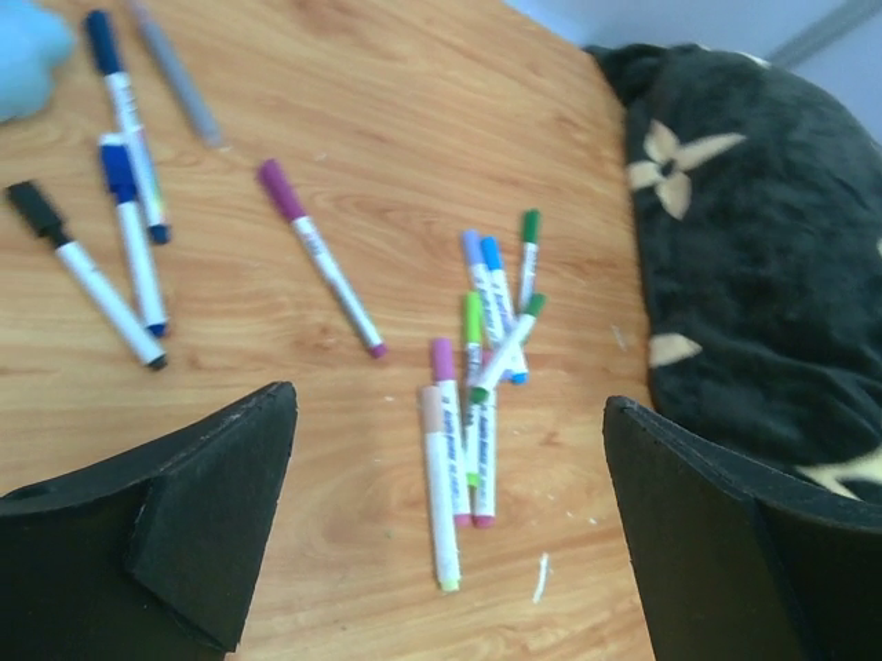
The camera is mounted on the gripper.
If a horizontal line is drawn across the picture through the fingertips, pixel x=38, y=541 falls below it.
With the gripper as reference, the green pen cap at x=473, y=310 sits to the right.
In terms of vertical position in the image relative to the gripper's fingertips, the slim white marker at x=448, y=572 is further down.
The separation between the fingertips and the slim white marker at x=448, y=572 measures 8.0 in.
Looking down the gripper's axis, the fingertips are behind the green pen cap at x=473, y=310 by 7.4 in.
